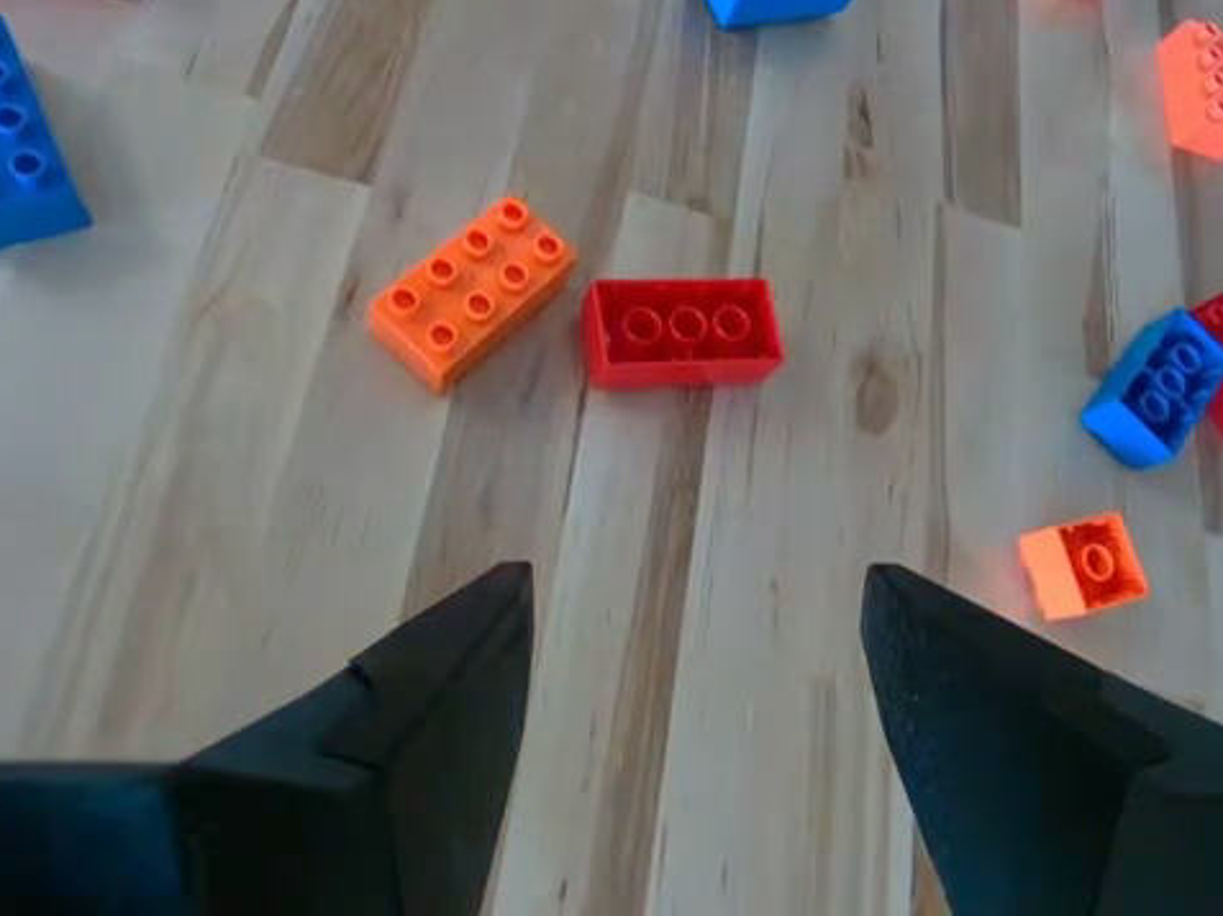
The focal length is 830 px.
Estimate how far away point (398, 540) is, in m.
0.258
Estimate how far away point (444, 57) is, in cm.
31.0
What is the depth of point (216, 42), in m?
0.286
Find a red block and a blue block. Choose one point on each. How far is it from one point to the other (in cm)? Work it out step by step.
Red block: pixel (678, 334), depth ~ 27.6 cm
Blue block: pixel (6, 193), depth ~ 23.4 cm
Difference in the image plane ~ 19.6 cm
Depth difference = 27.6 - 23.4 = 4.2 cm
Straight-line distance = sqrt(difference in the image plane**2 + depth difference**2) = sqrt(19.6**2 + 4.2**2) = 20.0 cm
